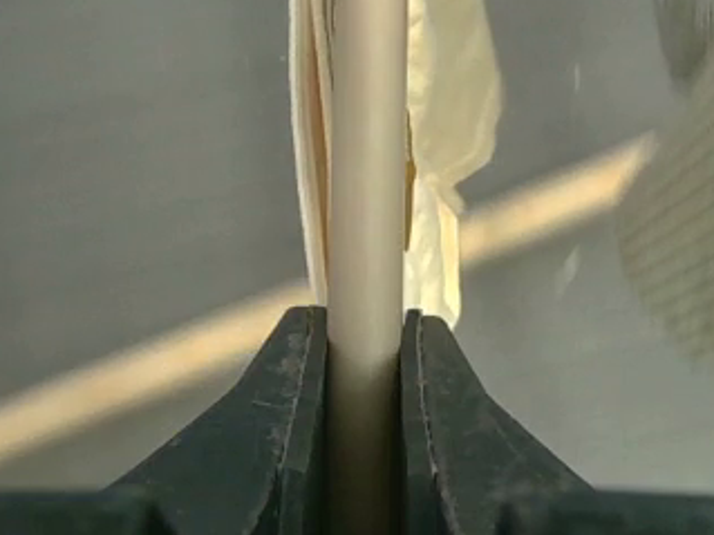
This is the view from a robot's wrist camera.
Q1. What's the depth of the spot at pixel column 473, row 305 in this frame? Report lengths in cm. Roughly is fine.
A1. 55 cm.

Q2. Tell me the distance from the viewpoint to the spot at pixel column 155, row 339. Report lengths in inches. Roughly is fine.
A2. 22 in.

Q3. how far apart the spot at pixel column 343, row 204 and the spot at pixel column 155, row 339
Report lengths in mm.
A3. 438 mm.

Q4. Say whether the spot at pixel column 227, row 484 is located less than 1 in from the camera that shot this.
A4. No.

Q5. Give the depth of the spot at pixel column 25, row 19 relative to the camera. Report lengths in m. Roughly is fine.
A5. 0.62 m.

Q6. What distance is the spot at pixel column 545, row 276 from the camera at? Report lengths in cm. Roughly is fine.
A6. 55 cm.

